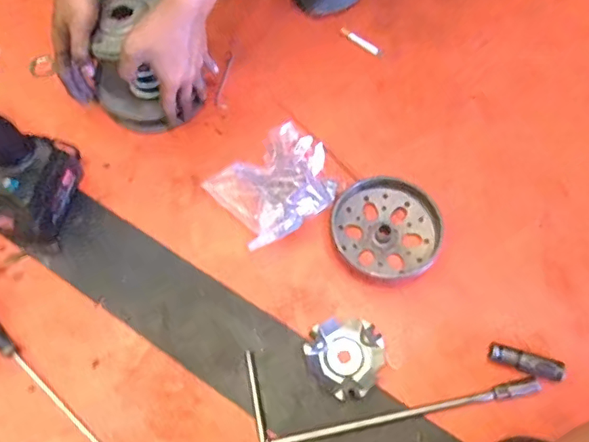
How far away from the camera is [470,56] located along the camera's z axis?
79.2 cm

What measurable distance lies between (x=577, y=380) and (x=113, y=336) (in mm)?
520

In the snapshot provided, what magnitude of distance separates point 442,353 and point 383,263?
12.4 centimetres

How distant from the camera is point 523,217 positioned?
2.145ft

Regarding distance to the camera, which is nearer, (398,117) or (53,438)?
(53,438)

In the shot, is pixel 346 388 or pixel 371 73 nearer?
pixel 346 388

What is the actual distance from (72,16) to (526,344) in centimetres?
64.5

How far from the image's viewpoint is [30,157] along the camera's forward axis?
1.921ft

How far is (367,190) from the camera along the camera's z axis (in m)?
0.652

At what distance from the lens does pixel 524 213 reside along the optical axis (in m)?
0.657

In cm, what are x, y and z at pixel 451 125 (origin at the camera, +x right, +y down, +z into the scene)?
(22.1, -13.4, 71.3)

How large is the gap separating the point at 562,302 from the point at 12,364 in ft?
2.109

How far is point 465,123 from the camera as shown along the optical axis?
2.340ft

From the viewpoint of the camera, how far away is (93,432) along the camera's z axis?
546mm

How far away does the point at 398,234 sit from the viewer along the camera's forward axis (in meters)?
0.641

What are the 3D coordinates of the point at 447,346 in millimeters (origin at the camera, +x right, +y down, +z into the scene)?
(175, 143, 582)

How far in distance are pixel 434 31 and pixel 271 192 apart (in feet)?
1.426

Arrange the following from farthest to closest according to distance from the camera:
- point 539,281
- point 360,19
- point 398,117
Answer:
1. point 360,19
2. point 398,117
3. point 539,281

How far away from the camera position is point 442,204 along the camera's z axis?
2.153 ft

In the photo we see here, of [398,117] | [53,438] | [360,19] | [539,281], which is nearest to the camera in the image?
[53,438]

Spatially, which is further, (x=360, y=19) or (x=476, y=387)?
(x=360, y=19)

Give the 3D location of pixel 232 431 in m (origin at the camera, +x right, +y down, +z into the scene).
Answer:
(-0.066, 0.225, 0.544)

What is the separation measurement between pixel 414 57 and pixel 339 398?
1.689 feet
